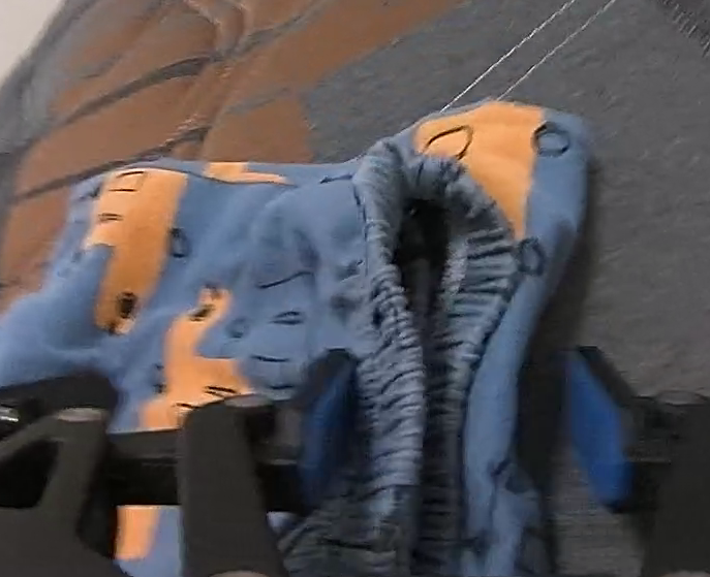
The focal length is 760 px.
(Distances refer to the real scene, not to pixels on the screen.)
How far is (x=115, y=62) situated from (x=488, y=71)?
0.357m

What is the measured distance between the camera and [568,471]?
0.134 m

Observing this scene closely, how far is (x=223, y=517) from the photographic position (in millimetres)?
74

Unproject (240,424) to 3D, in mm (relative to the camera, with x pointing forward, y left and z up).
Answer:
(97, 15, -18)

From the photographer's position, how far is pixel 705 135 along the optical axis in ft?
0.572

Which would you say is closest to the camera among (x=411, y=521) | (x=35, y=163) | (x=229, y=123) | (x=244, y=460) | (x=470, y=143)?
(x=244, y=460)

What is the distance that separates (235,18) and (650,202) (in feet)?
1.025

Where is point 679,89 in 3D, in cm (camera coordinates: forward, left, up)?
(18.8, -8.8, 5.3)

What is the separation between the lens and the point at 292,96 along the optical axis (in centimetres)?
31.6

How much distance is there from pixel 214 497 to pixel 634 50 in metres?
0.186

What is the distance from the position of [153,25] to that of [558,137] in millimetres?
424

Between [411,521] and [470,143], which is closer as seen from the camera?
[411,521]

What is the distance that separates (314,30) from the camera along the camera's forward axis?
13.51 inches

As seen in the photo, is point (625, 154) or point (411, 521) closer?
point (411, 521)

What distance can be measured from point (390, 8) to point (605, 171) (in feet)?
0.527

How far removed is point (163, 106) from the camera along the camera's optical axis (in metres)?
0.399

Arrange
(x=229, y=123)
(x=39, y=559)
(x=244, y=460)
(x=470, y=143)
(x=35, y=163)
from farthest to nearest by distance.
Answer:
(x=35, y=163)
(x=229, y=123)
(x=470, y=143)
(x=244, y=460)
(x=39, y=559)

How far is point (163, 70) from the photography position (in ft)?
1.435

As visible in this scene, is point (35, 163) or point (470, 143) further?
point (35, 163)

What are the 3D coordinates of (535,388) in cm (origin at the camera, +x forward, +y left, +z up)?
(14.9, -3.6, -2.1)

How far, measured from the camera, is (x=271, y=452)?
97mm

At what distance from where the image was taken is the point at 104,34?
0.587 metres

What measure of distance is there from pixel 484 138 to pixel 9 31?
1.754 meters
